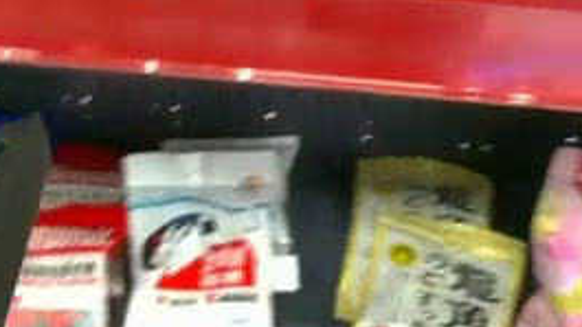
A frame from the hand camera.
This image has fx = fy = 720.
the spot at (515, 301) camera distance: 631 millimetres.
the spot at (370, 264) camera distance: 650 millimetres.
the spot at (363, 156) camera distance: 762 millimetres.
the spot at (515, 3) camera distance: 254 millimetres.
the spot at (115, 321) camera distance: 621 millimetres.
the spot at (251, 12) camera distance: 262 millimetres.
